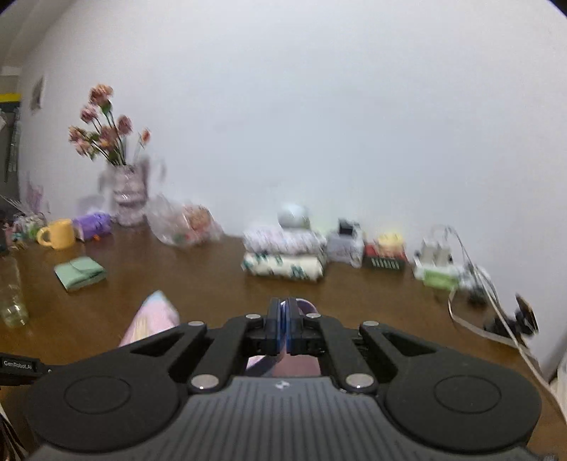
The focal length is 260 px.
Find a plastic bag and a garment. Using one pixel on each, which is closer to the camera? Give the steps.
Plastic bag: at (178, 225), depth ≈ 69.5 cm
Garment: at (306, 266), depth ≈ 52.3 cm
Compare the depths: 52.3 < 69.5
Closer to the camera: garment
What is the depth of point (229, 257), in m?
0.64
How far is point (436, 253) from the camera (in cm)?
55.4
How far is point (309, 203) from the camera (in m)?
0.73
